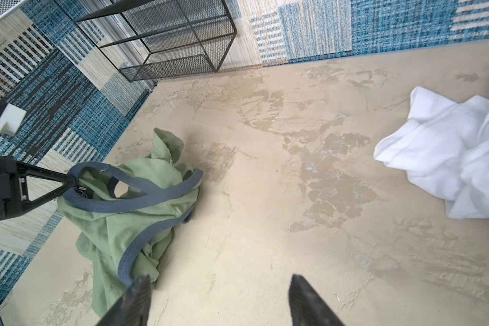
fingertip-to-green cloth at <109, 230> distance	28.3 cm
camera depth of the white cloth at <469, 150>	22.7 cm
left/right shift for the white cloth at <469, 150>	25.2 cm right
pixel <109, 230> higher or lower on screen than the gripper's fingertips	higher
